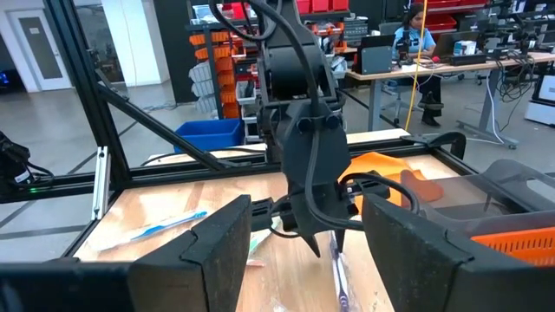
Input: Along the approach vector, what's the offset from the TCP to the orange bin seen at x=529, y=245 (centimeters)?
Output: Roughly 18.4 centimeters
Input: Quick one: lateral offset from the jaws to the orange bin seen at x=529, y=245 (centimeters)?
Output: Right by 29.4 centimeters
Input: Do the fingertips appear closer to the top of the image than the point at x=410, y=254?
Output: Yes
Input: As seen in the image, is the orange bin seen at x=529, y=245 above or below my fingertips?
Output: Below
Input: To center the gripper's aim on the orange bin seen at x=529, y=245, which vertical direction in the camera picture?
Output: Down
